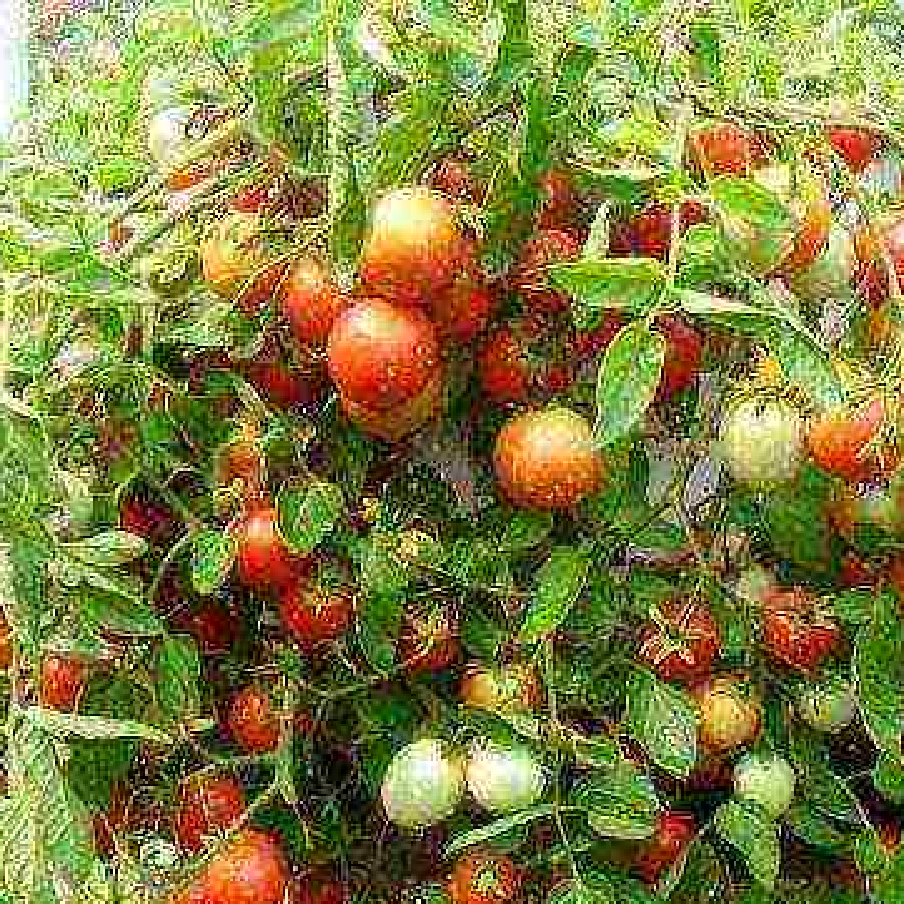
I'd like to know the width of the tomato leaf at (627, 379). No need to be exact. 2 cm
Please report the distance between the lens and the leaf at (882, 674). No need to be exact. 118 cm
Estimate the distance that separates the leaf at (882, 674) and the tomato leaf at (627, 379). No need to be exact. 21 cm
